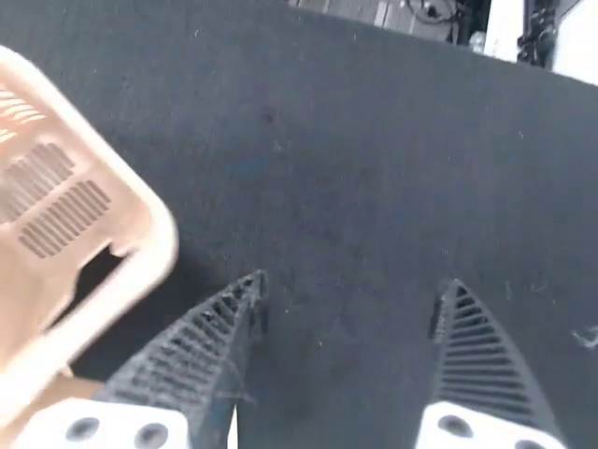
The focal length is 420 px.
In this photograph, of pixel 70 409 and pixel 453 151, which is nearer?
pixel 70 409

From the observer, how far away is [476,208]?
0.268 m

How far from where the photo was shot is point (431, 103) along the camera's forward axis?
0.277m

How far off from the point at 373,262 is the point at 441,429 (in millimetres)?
187

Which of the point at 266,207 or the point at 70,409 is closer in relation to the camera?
the point at 70,409

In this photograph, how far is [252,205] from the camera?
0.863 feet

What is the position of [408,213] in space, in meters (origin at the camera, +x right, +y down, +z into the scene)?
(0.072, -0.003, 0.266)

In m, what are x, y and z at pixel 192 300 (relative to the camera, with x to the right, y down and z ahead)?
(-0.060, 0.049, 0.253)

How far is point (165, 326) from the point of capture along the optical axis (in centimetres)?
25.0

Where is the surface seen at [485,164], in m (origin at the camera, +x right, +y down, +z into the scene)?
(0.123, -0.035, 0.273)

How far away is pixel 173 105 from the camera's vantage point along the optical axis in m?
0.271

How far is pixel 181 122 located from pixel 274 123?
5.8 centimetres

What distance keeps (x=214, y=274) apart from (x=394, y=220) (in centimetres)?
11.6

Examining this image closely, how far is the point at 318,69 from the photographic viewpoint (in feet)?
0.911

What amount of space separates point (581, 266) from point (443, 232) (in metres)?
0.089

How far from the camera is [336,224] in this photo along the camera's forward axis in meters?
0.263

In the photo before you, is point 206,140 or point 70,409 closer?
point 70,409

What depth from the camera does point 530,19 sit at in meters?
0.609

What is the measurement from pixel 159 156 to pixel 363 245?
0.454ft

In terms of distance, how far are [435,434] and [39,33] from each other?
1.045 feet

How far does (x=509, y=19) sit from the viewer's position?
2.103ft
